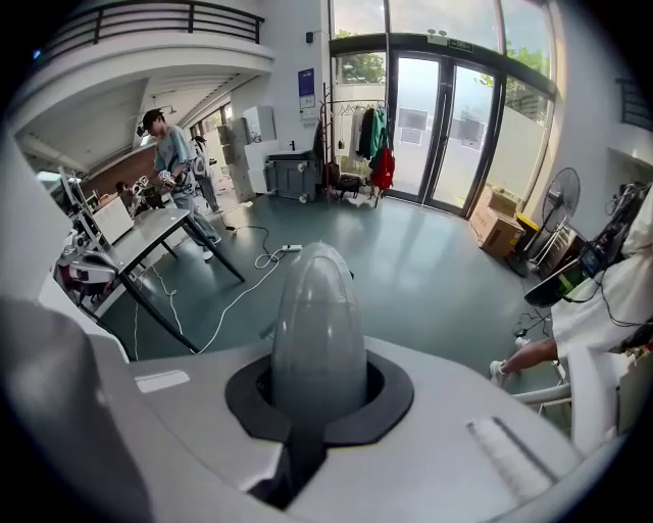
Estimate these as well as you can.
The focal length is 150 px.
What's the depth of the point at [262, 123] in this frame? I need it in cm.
217
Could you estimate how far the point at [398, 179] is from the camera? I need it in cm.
235
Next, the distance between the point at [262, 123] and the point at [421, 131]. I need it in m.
2.68
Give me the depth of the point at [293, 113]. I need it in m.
2.09
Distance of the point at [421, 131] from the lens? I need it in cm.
171
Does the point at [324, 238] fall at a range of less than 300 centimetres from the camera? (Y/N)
Y
